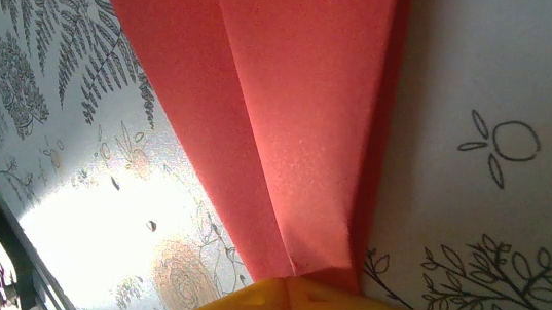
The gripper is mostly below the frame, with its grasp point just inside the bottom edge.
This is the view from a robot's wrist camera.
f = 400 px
the red paper at (259,7) from gripper fingertips (centimeters) ... 6.4
